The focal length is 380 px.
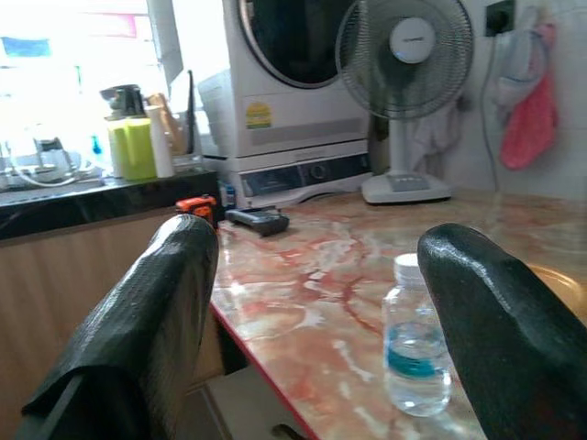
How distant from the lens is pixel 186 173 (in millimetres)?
1255

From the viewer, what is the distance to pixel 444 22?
0.88 meters

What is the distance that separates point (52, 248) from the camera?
108.7cm

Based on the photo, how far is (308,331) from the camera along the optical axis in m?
0.44

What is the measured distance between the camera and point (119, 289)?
0.07 metres

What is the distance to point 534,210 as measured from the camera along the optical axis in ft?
2.68

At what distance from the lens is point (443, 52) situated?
0.90m

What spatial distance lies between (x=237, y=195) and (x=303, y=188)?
0.745ft

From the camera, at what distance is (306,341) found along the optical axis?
42.0cm

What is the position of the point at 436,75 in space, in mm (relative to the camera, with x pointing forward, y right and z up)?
(916, 343, 351)

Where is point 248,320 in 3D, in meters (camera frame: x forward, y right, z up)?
(0.479, -0.062, -0.130)

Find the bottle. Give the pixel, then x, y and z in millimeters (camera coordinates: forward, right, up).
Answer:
(415, 338), at (288, 91, -93)

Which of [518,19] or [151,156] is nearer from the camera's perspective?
[518,19]

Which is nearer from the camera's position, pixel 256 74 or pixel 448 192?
pixel 448 192

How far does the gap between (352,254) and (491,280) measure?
58.9 centimetres

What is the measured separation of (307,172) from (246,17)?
510 millimetres

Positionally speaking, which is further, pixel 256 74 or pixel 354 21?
pixel 256 74

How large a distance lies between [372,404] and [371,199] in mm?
713
